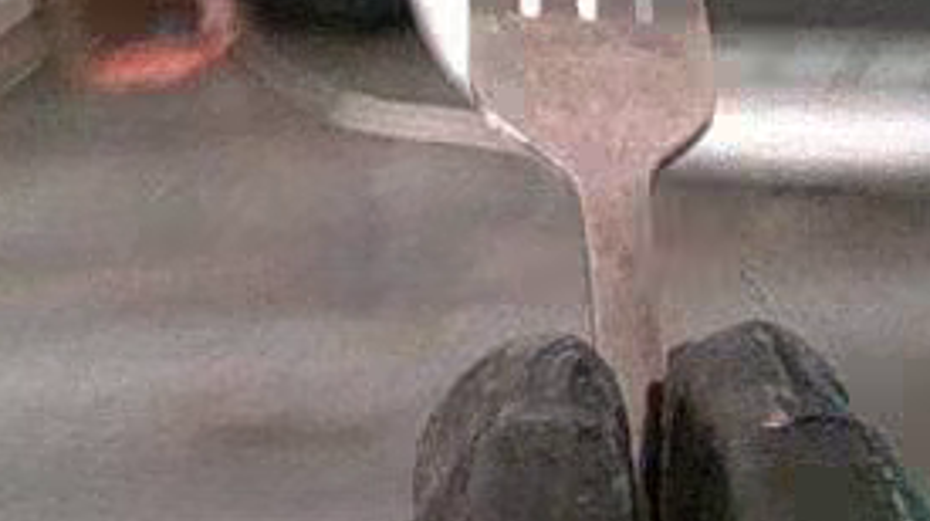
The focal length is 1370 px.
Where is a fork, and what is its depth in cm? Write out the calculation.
Location: (603, 96)
Endpoints: (471, 47), (708, 47)
Apparent span = 708 - 471 = 237 px
True span: about 2.2 cm
Depth = focal length * true span / apparent span = 1370 * 2.2 / 237 = 12.7 cm
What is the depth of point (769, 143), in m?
0.401
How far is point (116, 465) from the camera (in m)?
0.311
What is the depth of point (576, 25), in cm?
12.9
